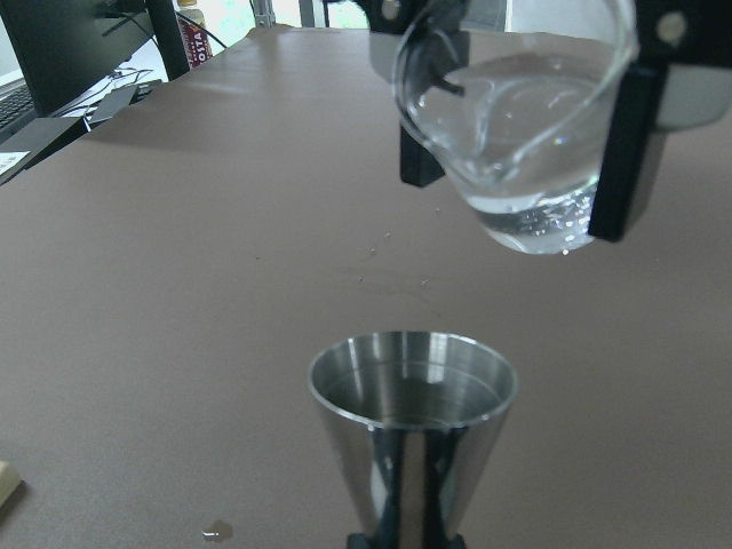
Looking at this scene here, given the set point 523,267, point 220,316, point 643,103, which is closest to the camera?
point 643,103

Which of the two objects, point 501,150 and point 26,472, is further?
point 26,472

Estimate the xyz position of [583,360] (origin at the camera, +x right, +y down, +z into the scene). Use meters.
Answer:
(0.141, 0.054, 0.344)

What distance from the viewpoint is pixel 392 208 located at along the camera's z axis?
0.507 m

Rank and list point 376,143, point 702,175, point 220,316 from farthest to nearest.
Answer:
point 376,143 → point 702,175 → point 220,316

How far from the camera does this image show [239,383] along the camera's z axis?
34.4 cm

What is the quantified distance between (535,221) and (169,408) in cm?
28.1

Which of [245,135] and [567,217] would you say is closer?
[567,217]

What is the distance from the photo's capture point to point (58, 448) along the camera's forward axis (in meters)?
0.310

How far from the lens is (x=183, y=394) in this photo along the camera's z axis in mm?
339

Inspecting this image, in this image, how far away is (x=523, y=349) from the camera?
1.165 feet

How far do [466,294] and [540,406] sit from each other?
0.111 m

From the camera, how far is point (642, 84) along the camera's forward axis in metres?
0.094

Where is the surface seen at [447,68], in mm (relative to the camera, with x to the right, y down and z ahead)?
(18, -46, 115)

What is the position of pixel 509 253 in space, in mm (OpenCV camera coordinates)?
(119, -20, 441)

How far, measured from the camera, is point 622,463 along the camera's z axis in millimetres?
285

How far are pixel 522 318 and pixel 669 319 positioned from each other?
10.1 centimetres

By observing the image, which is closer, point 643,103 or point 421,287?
point 643,103

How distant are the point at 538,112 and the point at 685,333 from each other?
0.318 m

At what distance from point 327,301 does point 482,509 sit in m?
0.189

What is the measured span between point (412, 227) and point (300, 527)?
11.17 inches

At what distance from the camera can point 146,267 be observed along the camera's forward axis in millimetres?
452

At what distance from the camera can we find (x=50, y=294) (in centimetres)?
42.8
